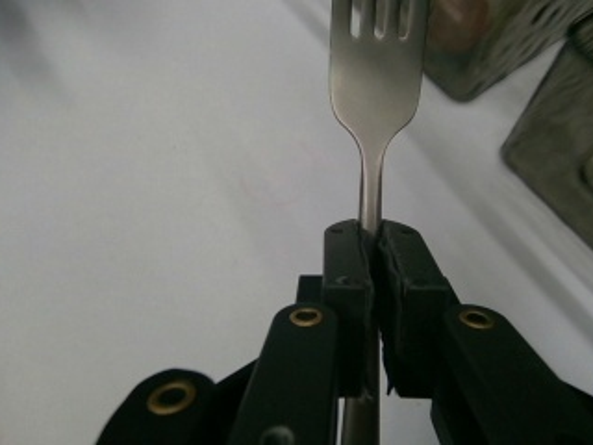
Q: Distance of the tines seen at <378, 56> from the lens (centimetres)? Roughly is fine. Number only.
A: 9
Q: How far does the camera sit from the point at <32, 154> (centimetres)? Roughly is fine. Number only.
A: 24
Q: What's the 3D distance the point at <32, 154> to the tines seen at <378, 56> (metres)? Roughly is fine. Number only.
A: 0.22
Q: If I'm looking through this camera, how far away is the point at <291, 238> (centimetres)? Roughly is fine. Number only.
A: 20
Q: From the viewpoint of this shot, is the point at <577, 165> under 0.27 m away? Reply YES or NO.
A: YES
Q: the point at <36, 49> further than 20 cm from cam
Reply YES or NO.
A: YES
